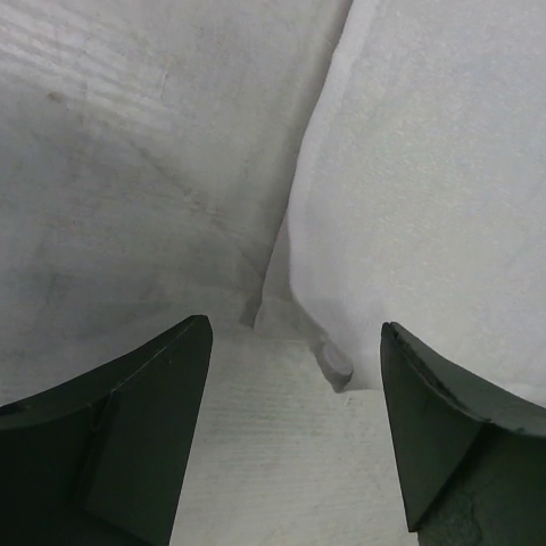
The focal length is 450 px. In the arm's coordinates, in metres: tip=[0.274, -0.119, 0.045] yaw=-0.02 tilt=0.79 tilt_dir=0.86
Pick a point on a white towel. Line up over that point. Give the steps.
White towel: at (484, 193)
Going straight down, the gripper lands at: (253, 301)
Offset right in the picture ≈ 0.125 m
Offset up in the picture ≈ 0.035 m
Picture right, in the arm's axes = (cos(yaw), sin(yaw)) = (cos(-0.02), sin(-0.02)) = (1.000, -0.020)
Picture up, in the arm's axes = (-sin(yaw), cos(yaw)) = (0.020, 1.000)
Move = offset right × picture right + offset up × picture up = 0.125 × (1.000, -0.020) + 0.035 × (0.020, 1.000) = (0.126, 0.033) m
Target = tip + move = (0.274, -0.119) + (0.126, 0.033) = (0.400, -0.086) m
Distance to move = √(0.126² + 0.033²) = 0.130 m
Lined up before moving (within 0.02 m)? 0.130 ≥ 0.02, so no
